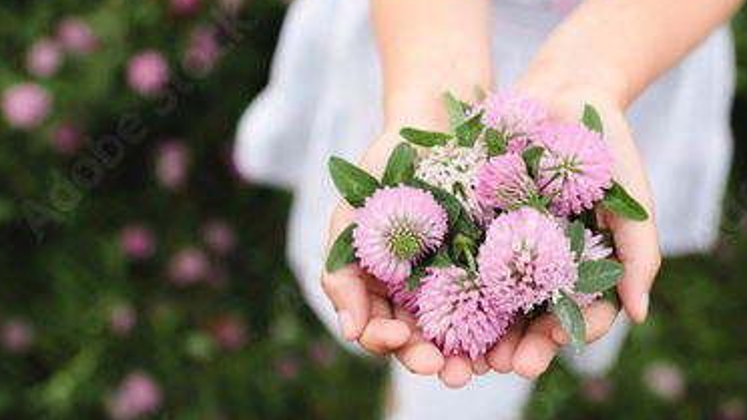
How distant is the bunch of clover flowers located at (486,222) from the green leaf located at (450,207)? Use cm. 2.0 centimetres
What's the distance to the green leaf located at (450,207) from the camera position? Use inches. 16.4 inches
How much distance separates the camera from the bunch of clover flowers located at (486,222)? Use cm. 42.8 centimetres
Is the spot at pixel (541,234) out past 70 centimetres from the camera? No
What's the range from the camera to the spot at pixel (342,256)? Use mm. 413 millimetres
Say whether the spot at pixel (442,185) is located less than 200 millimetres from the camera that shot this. No
